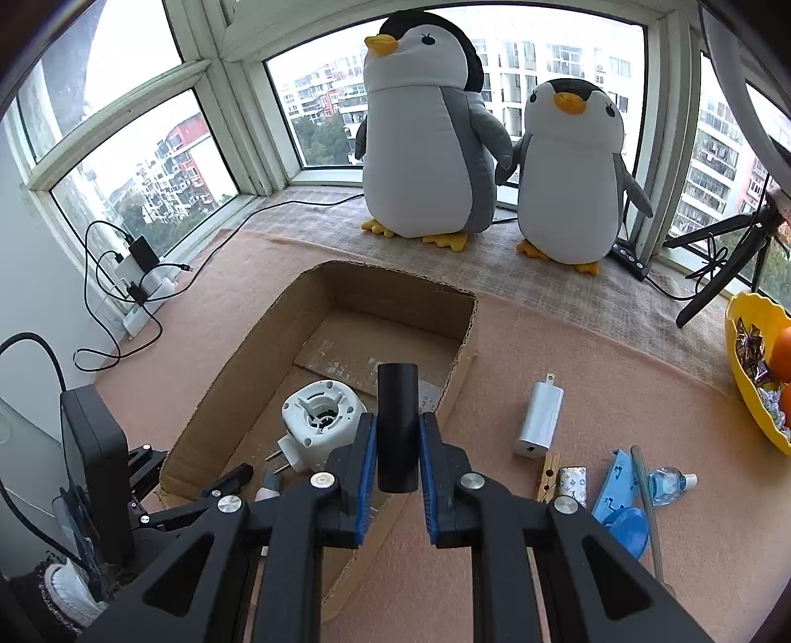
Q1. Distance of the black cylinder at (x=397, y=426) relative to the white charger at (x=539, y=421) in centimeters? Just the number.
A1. 12.5

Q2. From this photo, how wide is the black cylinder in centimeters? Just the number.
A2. 1.6

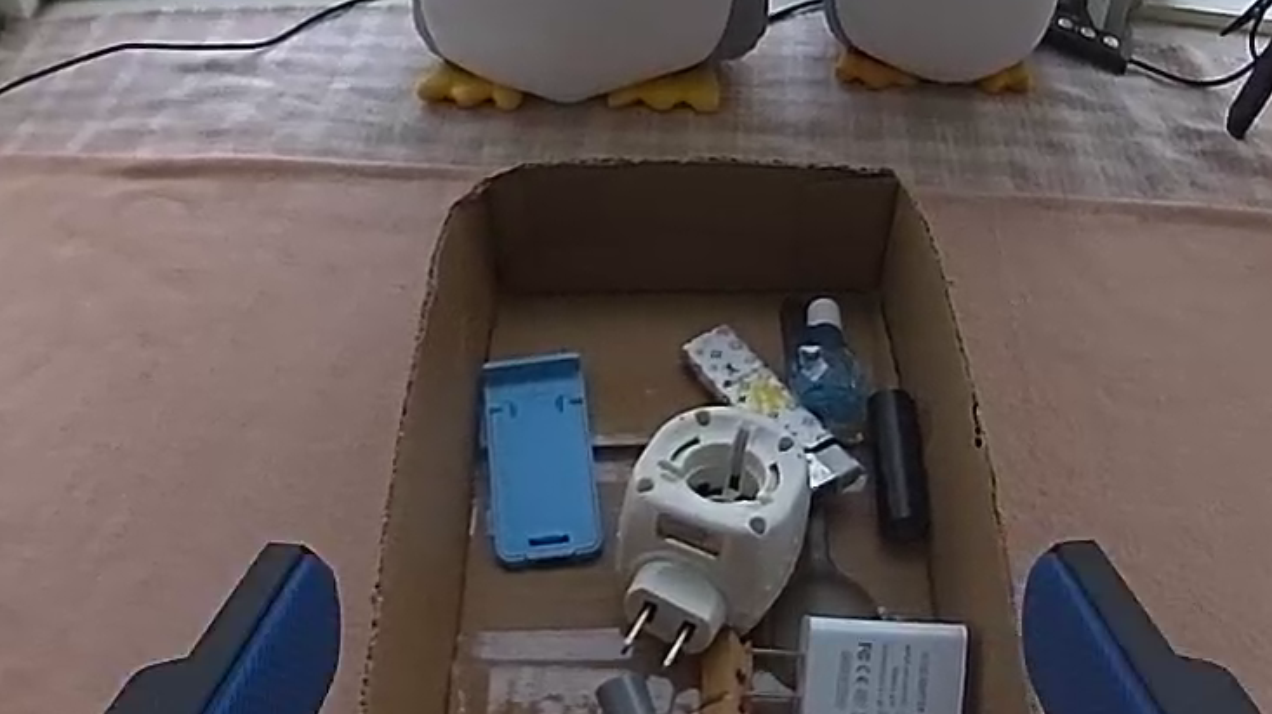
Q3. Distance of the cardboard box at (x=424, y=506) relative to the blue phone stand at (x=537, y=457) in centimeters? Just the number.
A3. 5.7

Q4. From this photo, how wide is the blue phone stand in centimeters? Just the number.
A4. 4.0

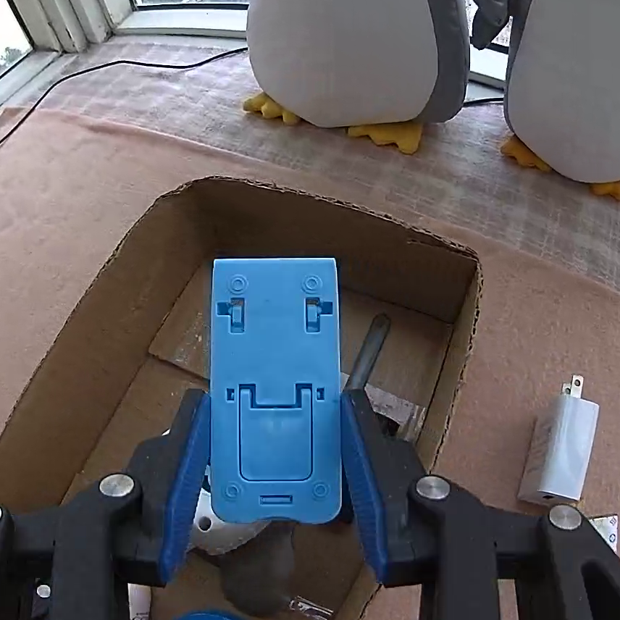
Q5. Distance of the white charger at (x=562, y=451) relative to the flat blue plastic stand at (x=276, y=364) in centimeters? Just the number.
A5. 14.2

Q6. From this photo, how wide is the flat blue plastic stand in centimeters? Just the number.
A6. 3.5

